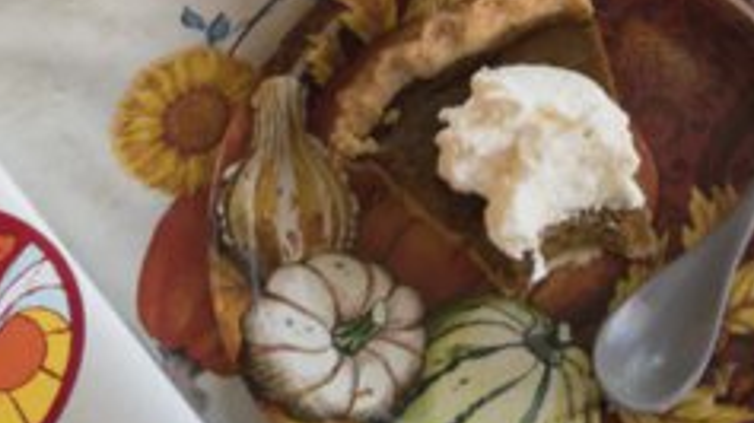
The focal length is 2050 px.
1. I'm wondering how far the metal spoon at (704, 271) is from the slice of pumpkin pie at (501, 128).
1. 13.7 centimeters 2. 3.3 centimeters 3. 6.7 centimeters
3
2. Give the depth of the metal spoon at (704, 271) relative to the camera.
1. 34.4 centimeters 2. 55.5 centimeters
2
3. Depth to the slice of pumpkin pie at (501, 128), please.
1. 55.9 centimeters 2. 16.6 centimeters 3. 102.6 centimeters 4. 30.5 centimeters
1
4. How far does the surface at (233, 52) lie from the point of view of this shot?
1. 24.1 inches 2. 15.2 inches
1
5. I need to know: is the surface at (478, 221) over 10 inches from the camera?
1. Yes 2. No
1
